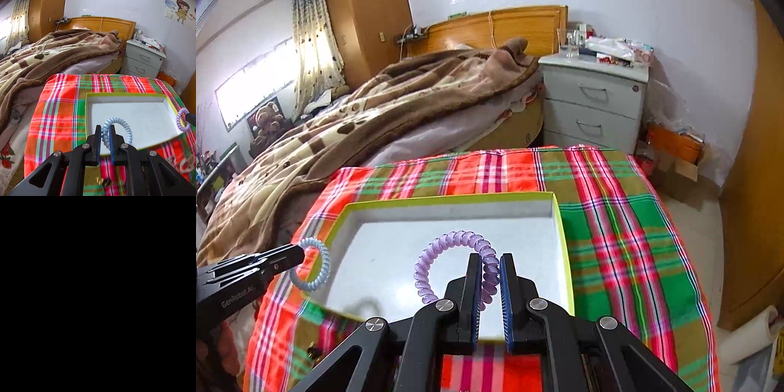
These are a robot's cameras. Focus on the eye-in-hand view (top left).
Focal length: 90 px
> What's the z-distance of the yellow-rimmed white box seen at <136, 96> from the camera? I need it in cm. Return JSON.
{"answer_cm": 26}
> When you look at this photo, can you tell me which of the two, the surface at <107, 75> or the plaid cloth seen at <58, 108>, is positioned farther away from the camera that took it? Return JSON.
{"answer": "surface at <107, 75>"}
> What's the camera's distance to the brown blanket seen at <35, 60>? I need it in cm. Return JSON.
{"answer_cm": 53}
> Say the depth of the surface at <144, 73>. I need it in cm. Return JSON.
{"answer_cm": 84}
> Tell me the distance from the camera to the surface at <100, 72>. I need it in cm. Return JSON.
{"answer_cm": 67}
> How far away from the viewer does the surface at <129, 91> sit? I need it in cm. Return JSON.
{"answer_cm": 31}
> So how far away from us is the surface at <171, 163> in this picture? I need it in cm. Return JSON.
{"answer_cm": 13}
